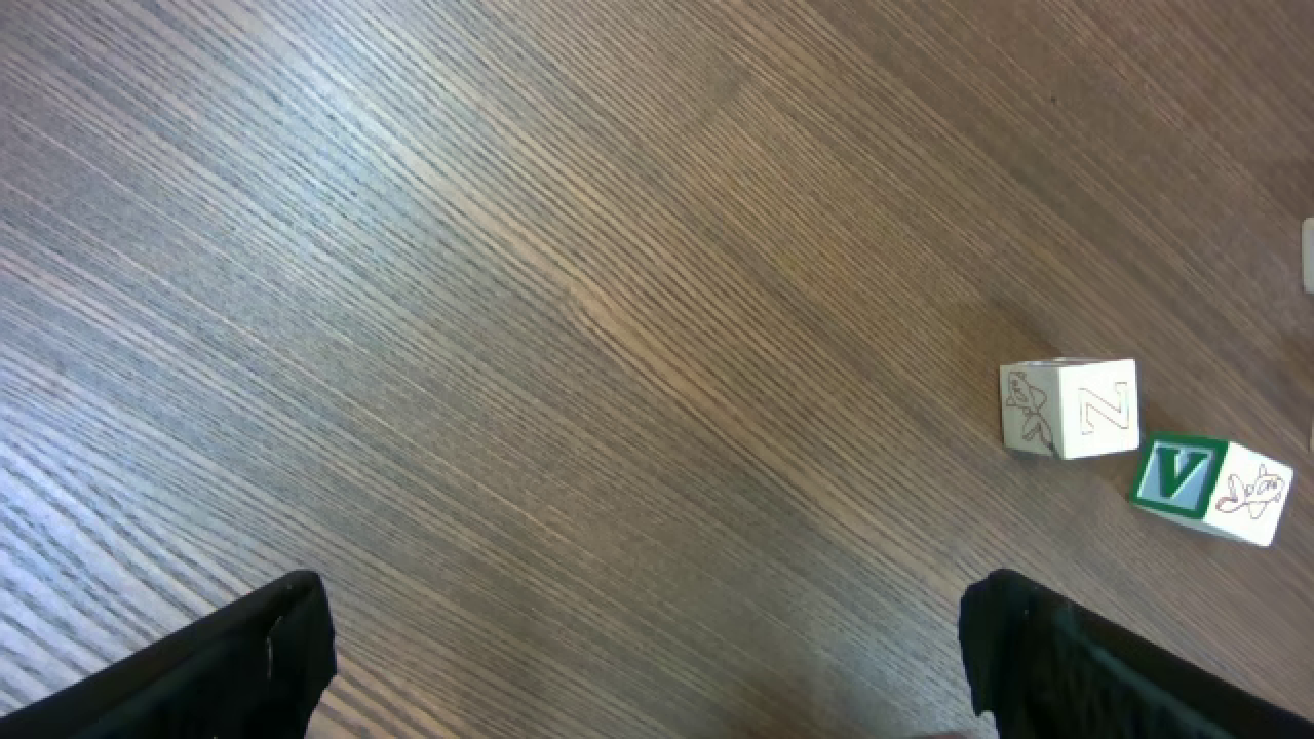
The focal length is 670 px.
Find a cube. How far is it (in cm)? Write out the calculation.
Pixel: (1212, 485)
Opposite edges: (1201, 528), (1225, 439)
Span in pixels = sqrt((1225 - 1201)^2 + (528 - 439)^2) = 92 px
Physical span ≈ 3.2 cm
Depth = focal length * physical span / span in pixels = 670 * 3.2 / 92 = 23.3 cm
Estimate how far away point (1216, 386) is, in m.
0.262
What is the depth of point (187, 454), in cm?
19.0
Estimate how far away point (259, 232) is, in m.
0.192
